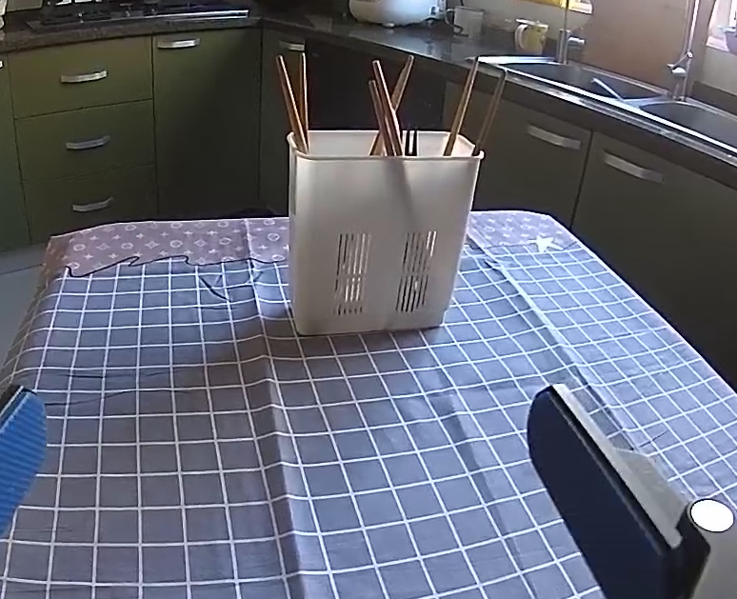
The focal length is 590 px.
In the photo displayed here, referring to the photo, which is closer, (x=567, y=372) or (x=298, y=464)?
(x=298, y=464)

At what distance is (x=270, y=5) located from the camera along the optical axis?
6.321 ft

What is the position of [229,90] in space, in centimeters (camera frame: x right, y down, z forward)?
(-47.0, -71.2, 187.5)

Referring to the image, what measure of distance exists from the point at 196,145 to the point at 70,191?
46.8 centimetres

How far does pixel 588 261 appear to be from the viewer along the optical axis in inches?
25.44

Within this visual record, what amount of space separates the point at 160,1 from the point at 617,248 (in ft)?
5.660

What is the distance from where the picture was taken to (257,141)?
80.88 inches

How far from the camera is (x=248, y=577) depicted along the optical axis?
0.955 ft

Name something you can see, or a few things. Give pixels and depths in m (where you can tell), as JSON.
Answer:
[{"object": "table", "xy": [253, 522], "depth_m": 0.324}, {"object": "white slotted utensil holder", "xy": [379, 243], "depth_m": 0.447}, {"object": "sink counter", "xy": [701, 122]}]

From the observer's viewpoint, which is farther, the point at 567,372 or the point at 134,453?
the point at 567,372

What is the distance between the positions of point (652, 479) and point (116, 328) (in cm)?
45.4

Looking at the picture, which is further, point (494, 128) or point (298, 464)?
point (494, 128)

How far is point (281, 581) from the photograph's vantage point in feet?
0.959

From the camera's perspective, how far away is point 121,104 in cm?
166.9

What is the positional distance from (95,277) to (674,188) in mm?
894

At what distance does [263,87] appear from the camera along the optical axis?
193.3 cm

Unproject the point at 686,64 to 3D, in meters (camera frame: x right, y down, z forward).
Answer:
(0.771, -0.519, 1.159)

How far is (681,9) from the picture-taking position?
1.227 metres
